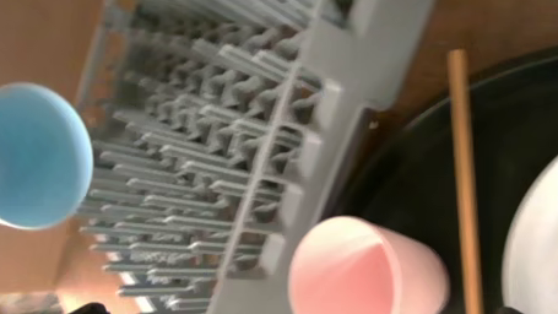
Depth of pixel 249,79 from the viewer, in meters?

approx. 0.468 m

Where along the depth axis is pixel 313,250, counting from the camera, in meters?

approx. 0.247 m

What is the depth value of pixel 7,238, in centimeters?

approx. 81.5 cm

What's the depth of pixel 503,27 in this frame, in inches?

approx. 10.5 in

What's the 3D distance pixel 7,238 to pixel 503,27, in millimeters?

approx. 923 mm

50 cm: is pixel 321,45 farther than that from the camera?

nope

